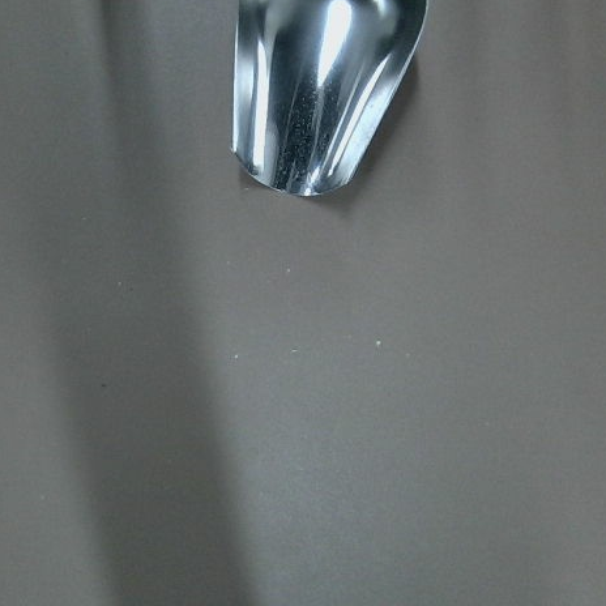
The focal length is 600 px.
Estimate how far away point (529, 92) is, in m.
0.34
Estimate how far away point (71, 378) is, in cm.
36.7
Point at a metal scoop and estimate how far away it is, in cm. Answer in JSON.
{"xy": [325, 45], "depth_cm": 31.8}
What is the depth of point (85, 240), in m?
0.36
